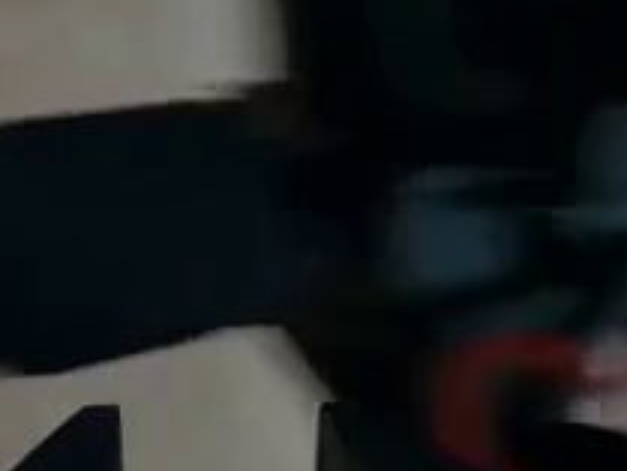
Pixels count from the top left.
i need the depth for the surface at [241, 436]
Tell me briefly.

The distance between the lens and the surface at [241, 436] is 14.8 inches.

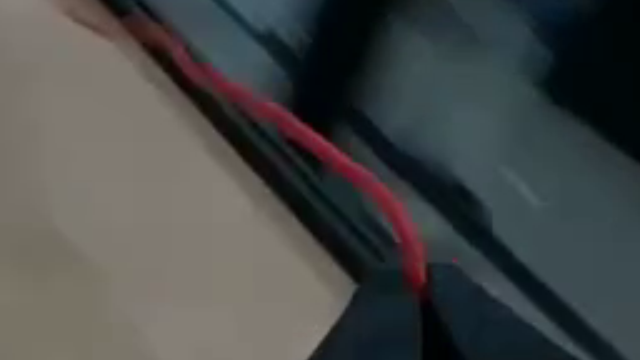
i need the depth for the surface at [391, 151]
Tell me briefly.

The distance between the lens and the surface at [391, 151] is 72.2 inches.

